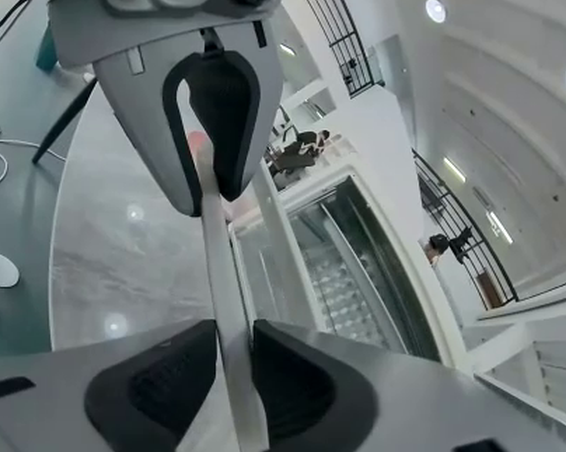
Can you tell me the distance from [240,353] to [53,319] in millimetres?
148

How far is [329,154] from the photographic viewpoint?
474.1 centimetres

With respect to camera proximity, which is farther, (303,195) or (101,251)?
(303,195)

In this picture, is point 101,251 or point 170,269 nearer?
point 101,251

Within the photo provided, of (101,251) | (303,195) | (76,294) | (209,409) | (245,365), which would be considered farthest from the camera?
(303,195)

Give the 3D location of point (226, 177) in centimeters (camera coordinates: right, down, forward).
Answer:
(-3.6, -3.2, 13.1)

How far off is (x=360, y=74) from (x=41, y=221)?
668.7 centimetres

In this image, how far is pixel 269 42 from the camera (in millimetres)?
95

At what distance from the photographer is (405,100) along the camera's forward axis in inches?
228.59

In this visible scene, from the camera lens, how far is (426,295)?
22.8 cm

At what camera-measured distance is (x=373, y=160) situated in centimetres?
425.7

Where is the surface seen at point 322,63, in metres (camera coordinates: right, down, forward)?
(1.139, -3.908, 4.472)

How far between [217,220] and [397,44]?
23.656 feet

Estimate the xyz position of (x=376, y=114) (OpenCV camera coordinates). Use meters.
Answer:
(2.272, -2.565, 4.601)

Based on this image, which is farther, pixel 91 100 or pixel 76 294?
pixel 91 100

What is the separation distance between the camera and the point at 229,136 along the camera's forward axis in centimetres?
12.4

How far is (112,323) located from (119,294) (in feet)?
0.098

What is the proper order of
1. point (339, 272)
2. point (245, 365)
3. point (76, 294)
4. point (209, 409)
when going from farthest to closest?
1. point (339, 272)
2. point (209, 409)
3. point (76, 294)
4. point (245, 365)

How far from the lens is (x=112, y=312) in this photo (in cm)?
14.6

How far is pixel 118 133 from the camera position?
0.239 meters

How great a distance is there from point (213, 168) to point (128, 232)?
14.9 cm

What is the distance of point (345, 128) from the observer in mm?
4826

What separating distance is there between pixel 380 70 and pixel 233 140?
7.334 meters
